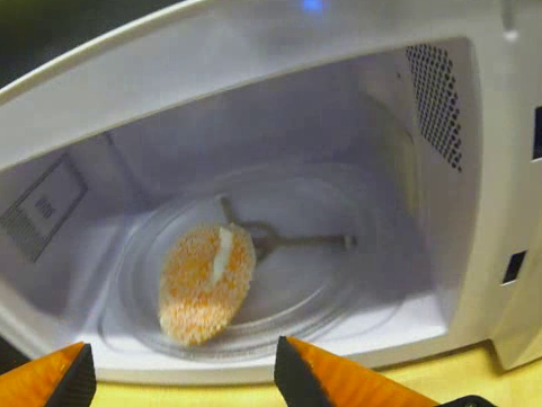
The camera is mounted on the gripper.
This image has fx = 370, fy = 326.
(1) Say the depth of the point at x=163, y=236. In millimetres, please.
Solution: 321 millimetres
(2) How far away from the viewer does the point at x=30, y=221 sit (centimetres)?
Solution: 23.0 centimetres
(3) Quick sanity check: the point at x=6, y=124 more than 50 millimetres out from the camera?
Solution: yes
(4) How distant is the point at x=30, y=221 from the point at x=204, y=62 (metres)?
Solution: 0.219 metres
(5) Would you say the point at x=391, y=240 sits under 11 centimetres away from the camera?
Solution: no
